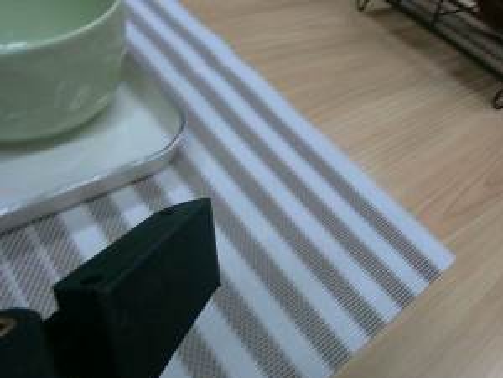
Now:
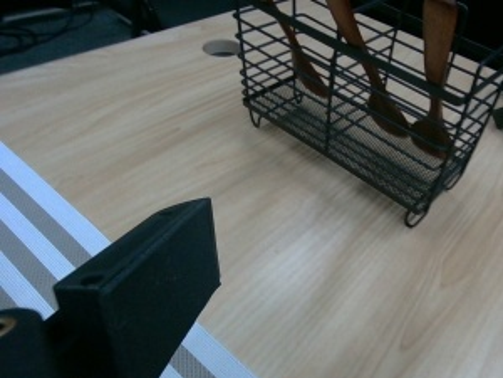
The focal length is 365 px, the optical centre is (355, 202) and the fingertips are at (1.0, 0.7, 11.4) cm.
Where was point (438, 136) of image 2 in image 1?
out of view
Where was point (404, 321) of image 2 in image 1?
[490, 168]
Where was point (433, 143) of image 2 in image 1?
out of view
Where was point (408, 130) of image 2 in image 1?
out of view
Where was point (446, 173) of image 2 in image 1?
out of view
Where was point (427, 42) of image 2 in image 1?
out of view
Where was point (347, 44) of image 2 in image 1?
out of view
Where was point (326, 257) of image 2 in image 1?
[421, 110]
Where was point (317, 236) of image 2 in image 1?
[414, 94]
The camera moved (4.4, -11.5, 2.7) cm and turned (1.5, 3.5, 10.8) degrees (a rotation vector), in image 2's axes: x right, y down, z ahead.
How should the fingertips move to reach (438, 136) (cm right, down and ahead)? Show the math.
Same point in image 1: out of view, so can't triangulate
Depth ≈ 27.5 cm
Right of the camera = (x - centre x) × depth / focal length = (438 - 355) × 27.5 / 365 = 6.3 cm
Down from the camera = (y - centre y) × depth / focal length = (136 - 202) × 27.5 / 365 = -5.0 cm
Offset = (right, down, depth) - fingertips = (6.3, -5.0, 27.5) - (1.0, 0.7, 11.4) = (5.3, -5.7, 16.1) cm
Between the fingers? no
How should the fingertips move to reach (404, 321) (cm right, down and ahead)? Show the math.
Same point in image 1: (490, 168)
Lens distortion: small
With the camera's turn undone = (490, 168) rotated by (-1.5, -3.5, -10.8) degrees = (457, 156)
Parallax in y = 156 - 321 = -165 px
Pixels from centre = 156 - 202 = -46 px
Depth = (focal length × move down - pixels from centre × move ahead) / parallax = (365 × (-11.5) - (-46) × 2.7) / (-165) = (-4197.5 - (-124.2)) / (-165) = -4073.3 / (-165) = 24.7 cm
Right of the camera = (x - centre x) × depth / focal length = (404 - 355) × 24.7 / 365 = 3.3 cm
Down from the camera = (y - centre y) × depth / focal length = (321 - 202) × 24.7 / 365 = 8.1 cm
Offset = (right, down, depth) - fingertips = (3.3, 8.1, 24.7) - (1.0, 0.7, 11.4) = (2.3, 7.4, 13.3) cm
Between the fingers? no
